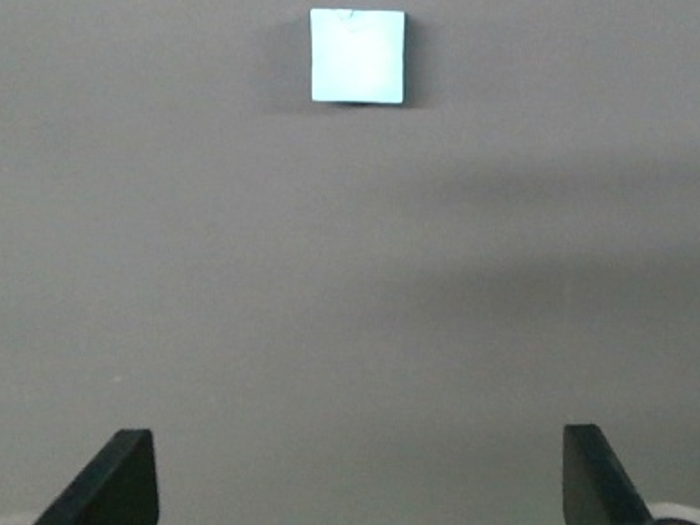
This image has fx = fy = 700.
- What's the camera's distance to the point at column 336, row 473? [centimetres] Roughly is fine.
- Approximately 63 cm.
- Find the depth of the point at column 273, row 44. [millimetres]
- Approximately 506 mm.
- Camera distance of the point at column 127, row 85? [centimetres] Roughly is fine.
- Approximately 53 cm.
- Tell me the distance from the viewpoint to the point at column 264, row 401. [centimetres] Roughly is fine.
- Approximately 61 cm.
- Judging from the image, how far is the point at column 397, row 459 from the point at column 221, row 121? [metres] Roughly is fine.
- Approximately 0.32 m.
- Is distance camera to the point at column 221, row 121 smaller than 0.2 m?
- No.
